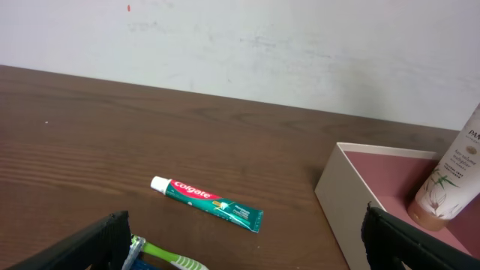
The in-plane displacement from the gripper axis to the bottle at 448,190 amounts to 258 mm right and 122 mm down.
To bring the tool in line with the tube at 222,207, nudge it left.
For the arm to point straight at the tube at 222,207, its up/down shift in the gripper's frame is 137 mm down.
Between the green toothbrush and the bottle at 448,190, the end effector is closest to the green toothbrush.
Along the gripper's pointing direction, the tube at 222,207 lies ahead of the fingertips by 158 mm.
